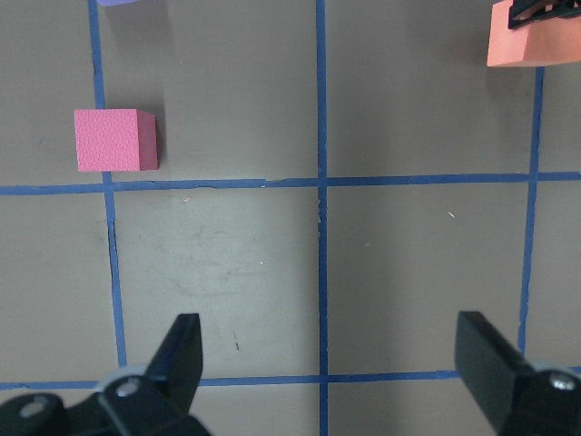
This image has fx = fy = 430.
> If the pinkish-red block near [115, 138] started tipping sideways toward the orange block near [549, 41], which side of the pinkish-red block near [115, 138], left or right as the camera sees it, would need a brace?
Right.
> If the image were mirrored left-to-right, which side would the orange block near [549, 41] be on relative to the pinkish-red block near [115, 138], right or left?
Left.
